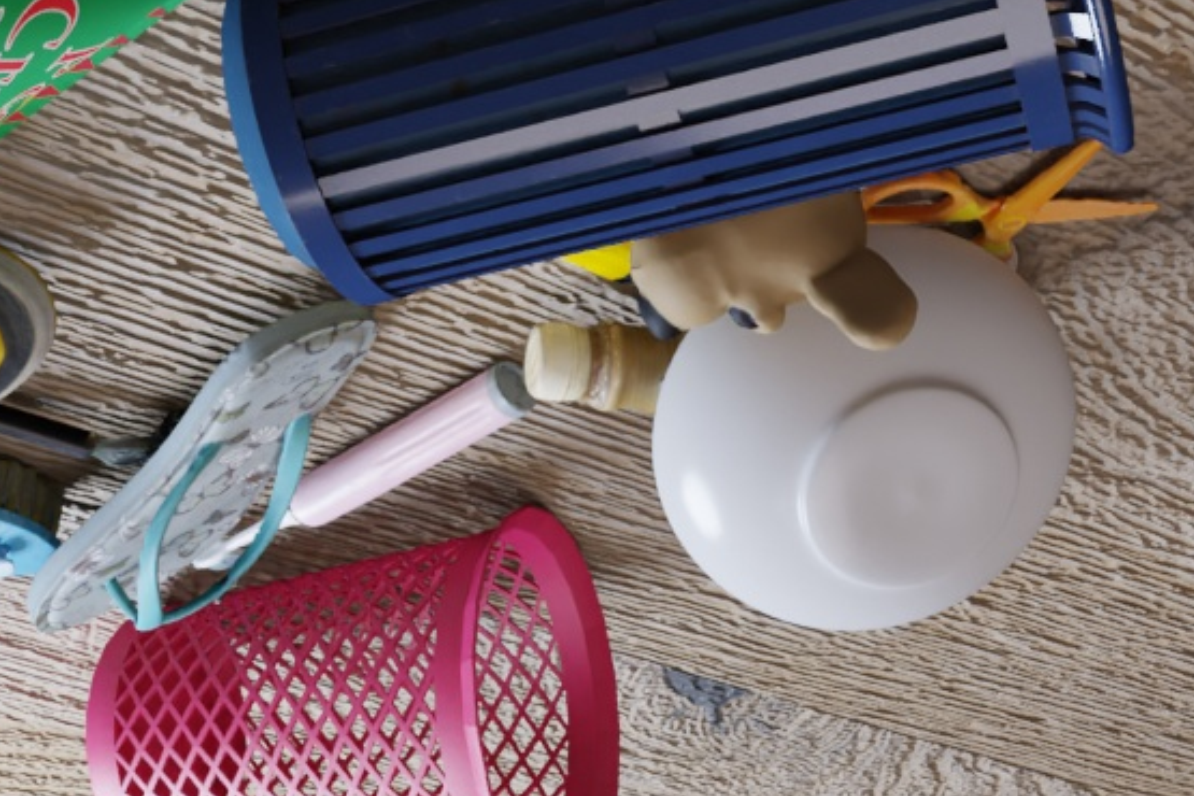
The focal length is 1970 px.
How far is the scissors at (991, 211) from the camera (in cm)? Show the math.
Opposite edges: (861, 198), (1102, 149)
Real size across the view ≈ 10.0 cm
Apparent size = √((1102 − 861)² + (198 − 149)²) = 246 px
Depth = focal length × real size ÷ apparent size = 1970 × 10.0 ÷ 246 = 80.1 cm
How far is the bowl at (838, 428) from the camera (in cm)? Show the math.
Opposite edges: (651, 428), (1075, 428)
Real size across the view ≈ 16.9 cm
Apparent size = 1075 − 651 = 424 px
Depth = focal length × real size ÷ apparent size = 1970 × 16.9 ÷ 424 = 78.5 cm
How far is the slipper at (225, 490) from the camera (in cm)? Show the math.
Opposite edges: (349, 303), (58, 631)
Real size across the view ≈ 19.6 cm
Apparent size = √((349 − 58)² + (631 − 303)²) = 438 px
Depth = focal length × real size ÷ apparent size = 1970 × 19.6 ÷ 438 = 88.2 cm
